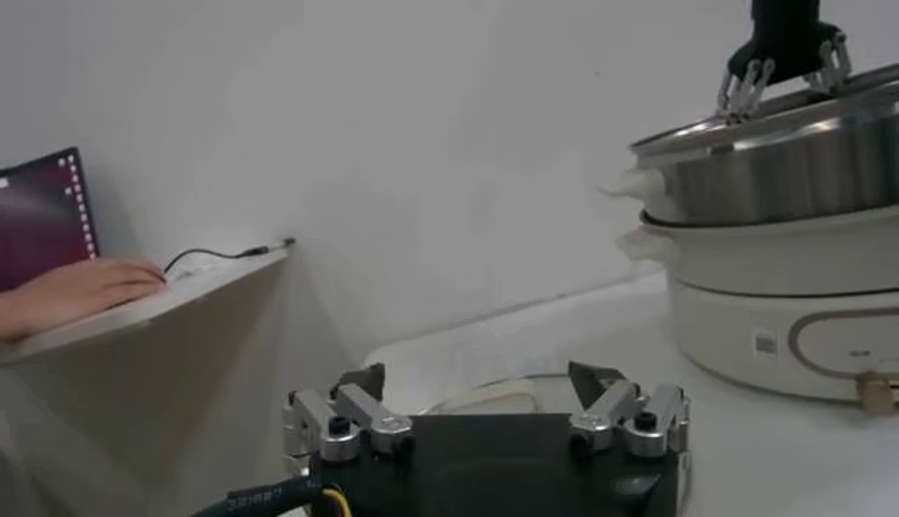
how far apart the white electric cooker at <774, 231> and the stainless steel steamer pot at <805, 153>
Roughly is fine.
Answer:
54 millimeters
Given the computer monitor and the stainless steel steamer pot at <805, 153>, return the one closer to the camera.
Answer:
The stainless steel steamer pot
